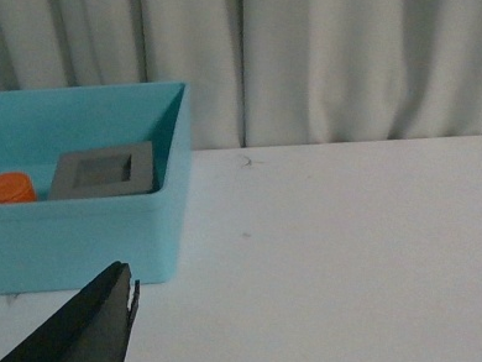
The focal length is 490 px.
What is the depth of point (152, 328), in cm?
40.6
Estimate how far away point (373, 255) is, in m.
0.475
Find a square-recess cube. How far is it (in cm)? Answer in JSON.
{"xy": [114, 171], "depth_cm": 46.4}
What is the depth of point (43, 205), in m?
0.386
